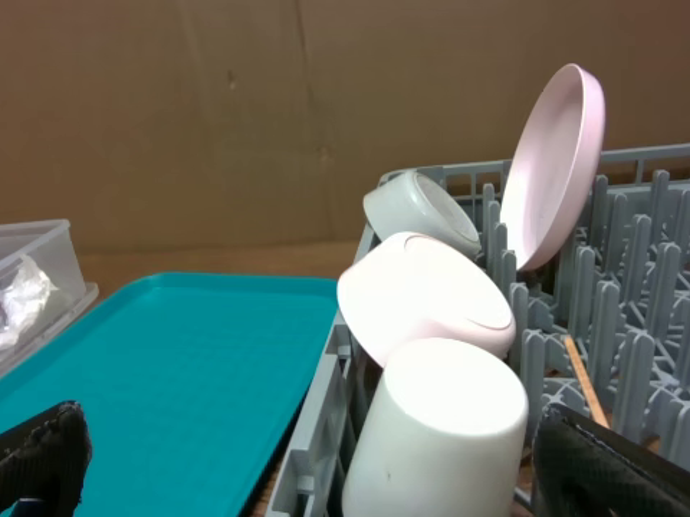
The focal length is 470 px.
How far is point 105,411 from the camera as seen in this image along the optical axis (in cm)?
38.5

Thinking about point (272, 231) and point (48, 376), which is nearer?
point (48, 376)

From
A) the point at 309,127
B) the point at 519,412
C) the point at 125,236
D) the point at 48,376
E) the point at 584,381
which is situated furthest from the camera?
the point at 125,236

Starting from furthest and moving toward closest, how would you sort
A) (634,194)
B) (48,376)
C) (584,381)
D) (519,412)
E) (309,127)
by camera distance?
(309,127), (634,194), (48,376), (584,381), (519,412)

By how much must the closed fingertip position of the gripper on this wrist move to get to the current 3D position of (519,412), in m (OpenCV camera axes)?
(0.072, 0.023, 0.083)

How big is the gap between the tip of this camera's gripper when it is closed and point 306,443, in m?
0.116

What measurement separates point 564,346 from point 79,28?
0.670 m

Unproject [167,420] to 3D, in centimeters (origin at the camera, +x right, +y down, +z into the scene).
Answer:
(-14.4, 13.1, 36.8)

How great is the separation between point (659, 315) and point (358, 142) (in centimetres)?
36.9

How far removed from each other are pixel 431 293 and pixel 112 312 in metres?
0.427

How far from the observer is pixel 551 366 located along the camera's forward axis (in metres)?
0.355

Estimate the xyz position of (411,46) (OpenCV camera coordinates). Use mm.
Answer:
(75, -240, 533)

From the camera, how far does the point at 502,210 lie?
493 mm

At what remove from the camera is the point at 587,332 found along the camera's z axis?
14.43 inches

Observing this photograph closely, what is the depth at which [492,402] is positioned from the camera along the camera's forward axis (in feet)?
0.589

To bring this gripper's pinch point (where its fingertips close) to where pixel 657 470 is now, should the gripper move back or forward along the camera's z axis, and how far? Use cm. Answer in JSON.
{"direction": "back", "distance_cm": 2.5}

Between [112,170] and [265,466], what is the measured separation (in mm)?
544

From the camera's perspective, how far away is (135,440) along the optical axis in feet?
1.155

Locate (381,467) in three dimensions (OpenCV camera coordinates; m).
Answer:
(0.014, 0.081, 0.183)

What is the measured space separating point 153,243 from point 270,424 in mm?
473

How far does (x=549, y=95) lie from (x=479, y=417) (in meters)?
0.377

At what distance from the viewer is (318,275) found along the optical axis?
57.1 centimetres

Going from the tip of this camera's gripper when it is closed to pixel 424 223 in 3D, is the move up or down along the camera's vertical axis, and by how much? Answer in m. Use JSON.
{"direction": "up", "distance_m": 0.063}

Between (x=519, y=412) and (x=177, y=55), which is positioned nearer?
(x=519, y=412)

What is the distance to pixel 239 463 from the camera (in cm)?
32.2

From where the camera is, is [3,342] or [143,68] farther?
[143,68]

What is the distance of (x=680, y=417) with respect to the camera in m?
0.235
